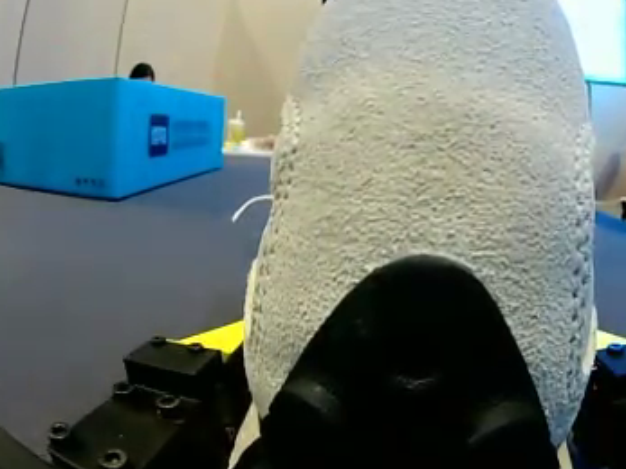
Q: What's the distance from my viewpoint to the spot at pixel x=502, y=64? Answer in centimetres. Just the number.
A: 6.3
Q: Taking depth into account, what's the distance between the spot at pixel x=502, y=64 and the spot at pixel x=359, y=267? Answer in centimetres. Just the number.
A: 4.9
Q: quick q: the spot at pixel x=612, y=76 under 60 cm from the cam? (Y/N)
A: N
